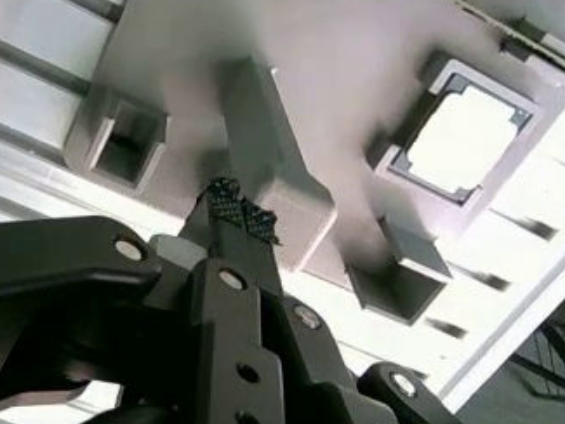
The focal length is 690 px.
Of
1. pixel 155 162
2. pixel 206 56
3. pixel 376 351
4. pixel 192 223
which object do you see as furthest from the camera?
pixel 376 351

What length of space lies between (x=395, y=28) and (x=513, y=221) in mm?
139

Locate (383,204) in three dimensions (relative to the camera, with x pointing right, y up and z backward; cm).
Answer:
(5.3, 0.3, -38.8)

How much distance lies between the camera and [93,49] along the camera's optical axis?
0.331 meters

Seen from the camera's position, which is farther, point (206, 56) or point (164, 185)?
point (164, 185)

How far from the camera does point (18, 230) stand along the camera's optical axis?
100 mm

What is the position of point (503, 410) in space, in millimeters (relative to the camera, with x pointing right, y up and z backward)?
(513, -469, -1671)

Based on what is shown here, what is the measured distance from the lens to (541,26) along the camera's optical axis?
0.354 metres

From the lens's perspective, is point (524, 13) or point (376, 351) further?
point (376, 351)

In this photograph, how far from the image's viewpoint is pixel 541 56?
13.24 inches

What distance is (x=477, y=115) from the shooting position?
0.354 meters

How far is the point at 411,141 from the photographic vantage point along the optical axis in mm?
357

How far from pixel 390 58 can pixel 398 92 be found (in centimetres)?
1.8

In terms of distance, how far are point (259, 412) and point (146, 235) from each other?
1.007 ft

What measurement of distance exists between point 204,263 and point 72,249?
0.084 ft

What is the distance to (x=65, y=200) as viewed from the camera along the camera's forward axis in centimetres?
36.6

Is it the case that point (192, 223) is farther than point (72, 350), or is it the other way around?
point (192, 223)

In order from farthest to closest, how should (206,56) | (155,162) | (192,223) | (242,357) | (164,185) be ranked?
1. (164,185)
2. (206,56)
3. (155,162)
4. (192,223)
5. (242,357)

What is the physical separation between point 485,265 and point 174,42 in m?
0.223

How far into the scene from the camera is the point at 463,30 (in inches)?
13.75

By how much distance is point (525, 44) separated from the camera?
341mm

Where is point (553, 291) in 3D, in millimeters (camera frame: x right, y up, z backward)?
(161, -49, -441)

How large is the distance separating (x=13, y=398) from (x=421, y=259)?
0.955 ft
